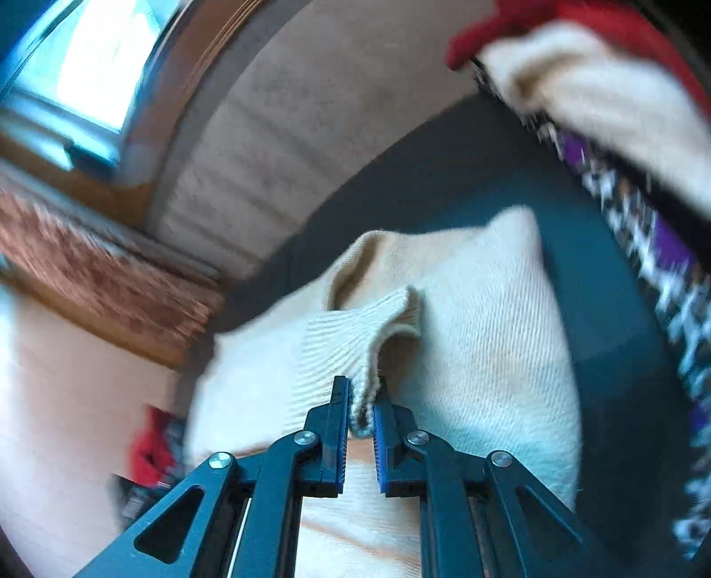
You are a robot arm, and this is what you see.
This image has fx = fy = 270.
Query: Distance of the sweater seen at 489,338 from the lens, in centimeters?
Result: Roughly 11.7cm
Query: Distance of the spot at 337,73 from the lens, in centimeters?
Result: Roughly 33.5cm
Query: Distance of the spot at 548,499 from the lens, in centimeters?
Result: Roughly 4.4cm
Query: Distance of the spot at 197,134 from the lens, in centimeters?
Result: Roughly 41.7cm
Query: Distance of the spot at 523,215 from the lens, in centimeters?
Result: Roughly 12.7cm
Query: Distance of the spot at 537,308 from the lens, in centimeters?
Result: Roughly 10.6cm
